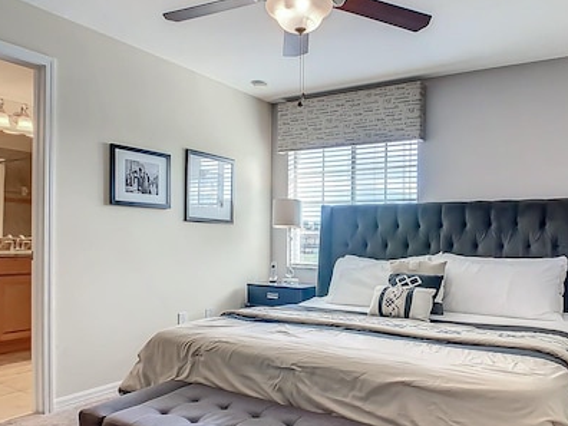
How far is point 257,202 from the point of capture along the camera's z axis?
16.6 feet

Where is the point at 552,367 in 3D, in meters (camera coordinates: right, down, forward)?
(1.05, 0.60, 1.88)

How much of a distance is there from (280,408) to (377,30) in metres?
2.52

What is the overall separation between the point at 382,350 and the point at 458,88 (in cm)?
284

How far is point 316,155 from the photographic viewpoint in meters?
4.99

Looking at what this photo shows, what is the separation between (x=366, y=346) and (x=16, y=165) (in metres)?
5.03

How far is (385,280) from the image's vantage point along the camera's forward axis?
360 centimetres

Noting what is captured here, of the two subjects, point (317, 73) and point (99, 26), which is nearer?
point (99, 26)

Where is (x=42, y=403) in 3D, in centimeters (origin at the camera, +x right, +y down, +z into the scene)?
(-153, 121, 315)

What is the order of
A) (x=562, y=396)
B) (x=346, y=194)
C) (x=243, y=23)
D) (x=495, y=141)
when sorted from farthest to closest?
(x=346, y=194) → (x=495, y=141) → (x=243, y=23) → (x=562, y=396)

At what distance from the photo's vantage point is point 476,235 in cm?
386

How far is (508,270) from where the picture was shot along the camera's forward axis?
132 inches

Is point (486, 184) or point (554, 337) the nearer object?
point (554, 337)

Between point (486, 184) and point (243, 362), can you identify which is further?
point (486, 184)

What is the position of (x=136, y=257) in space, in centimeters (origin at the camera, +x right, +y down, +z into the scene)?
(-111, 34, 383)

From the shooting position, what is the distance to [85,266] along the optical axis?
346 cm

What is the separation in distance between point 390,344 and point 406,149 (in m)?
2.57

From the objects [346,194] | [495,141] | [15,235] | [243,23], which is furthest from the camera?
[15,235]

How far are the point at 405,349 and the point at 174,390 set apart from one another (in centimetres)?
107

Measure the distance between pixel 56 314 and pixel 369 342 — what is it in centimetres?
211

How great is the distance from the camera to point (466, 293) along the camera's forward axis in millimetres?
3344

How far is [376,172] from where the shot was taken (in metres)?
4.60

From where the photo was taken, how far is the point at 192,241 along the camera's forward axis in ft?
14.2
